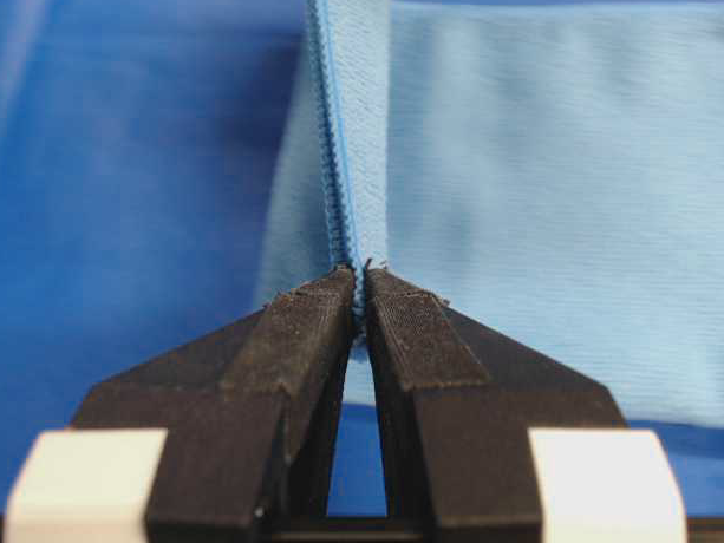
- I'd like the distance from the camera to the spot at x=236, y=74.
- 0.250 metres
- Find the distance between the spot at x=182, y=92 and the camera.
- 0.249 metres
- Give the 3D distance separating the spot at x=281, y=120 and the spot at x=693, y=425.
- 0.151 metres
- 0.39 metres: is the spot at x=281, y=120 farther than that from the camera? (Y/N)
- N
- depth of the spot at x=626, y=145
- 0.225 metres
